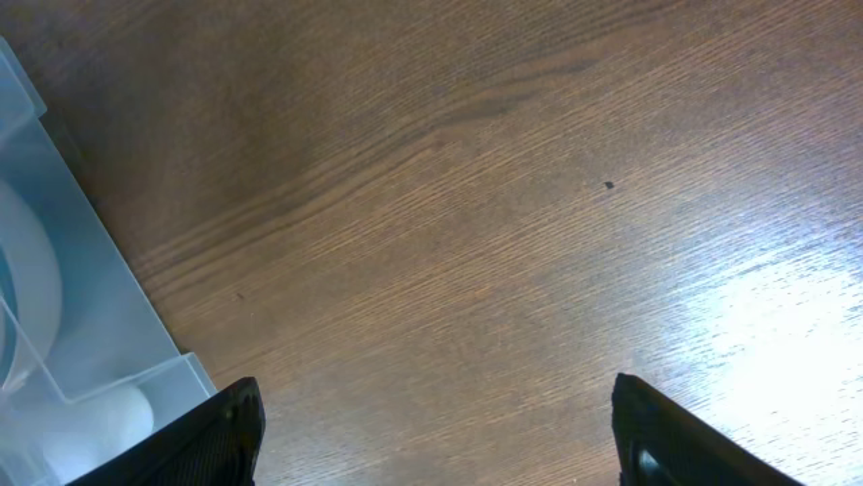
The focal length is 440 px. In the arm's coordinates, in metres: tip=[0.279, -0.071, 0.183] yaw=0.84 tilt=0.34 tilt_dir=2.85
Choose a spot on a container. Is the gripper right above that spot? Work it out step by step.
Container: pixel (100, 382)
Spot straight below the gripper: (474, 261)
Offset right in the picture: about -0.292 m
Offset up in the picture: about -0.106 m
Picture right, in the arm's axes = (cos(yaw), sin(yaw)) = (cos(0.84), sin(0.84)) = (0.667, 0.745)
Picture up, in the arm's axes = (-sin(yaw), cos(yaw)) = (-0.745, 0.667)
Move = offset right * picture right + offset up * picture up = -0.292 * (0.667, 0.745) + (-0.106) * (-0.745, 0.667) = (-0.116, -0.288) m
Goal = tip + move = (0.279, -0.071) + (-0.116, -0.288) = (0.163, -0.359) m
Distance to move = sqrt((-0.116)^2 + (-0.288)^2) = 0.310 m
Lined up (within 0.02 m)? 0.310 >= 0.02, so no
